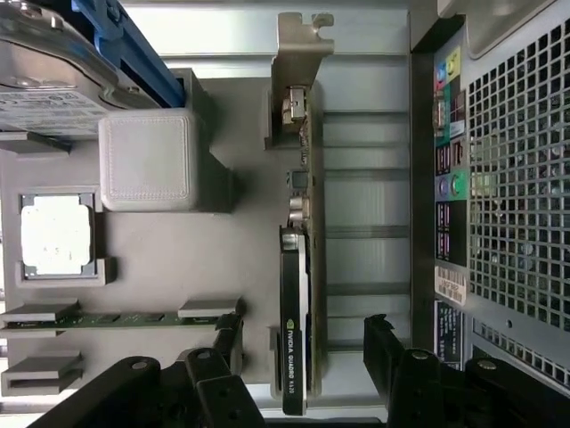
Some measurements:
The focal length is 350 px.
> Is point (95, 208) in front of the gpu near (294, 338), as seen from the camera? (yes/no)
no
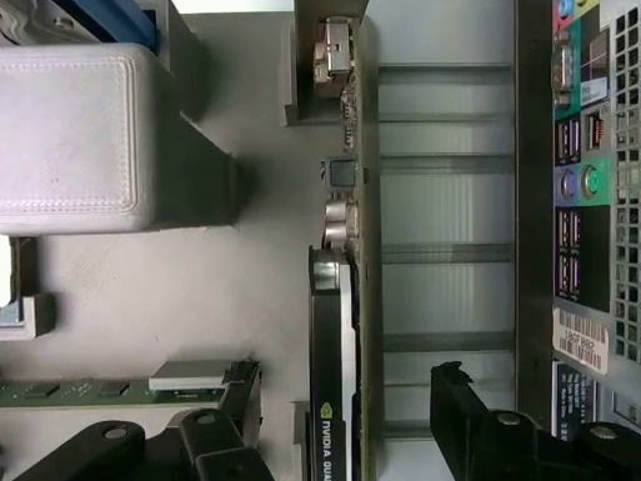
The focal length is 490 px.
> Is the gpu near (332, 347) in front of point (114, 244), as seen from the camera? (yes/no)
yes
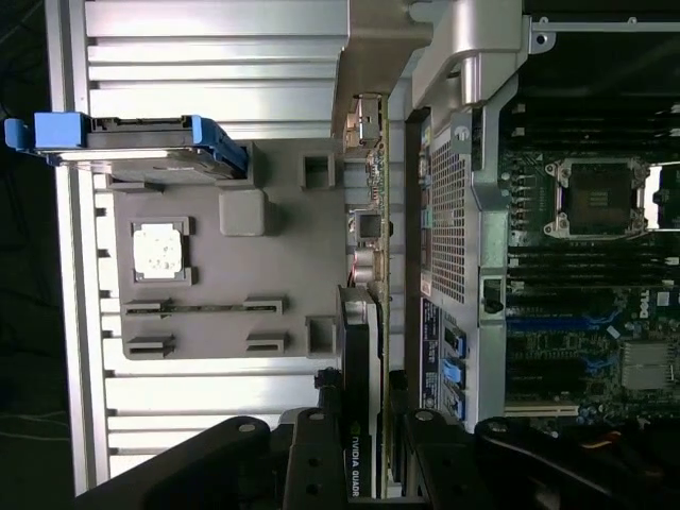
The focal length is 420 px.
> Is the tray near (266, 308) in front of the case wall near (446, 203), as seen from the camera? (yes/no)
no
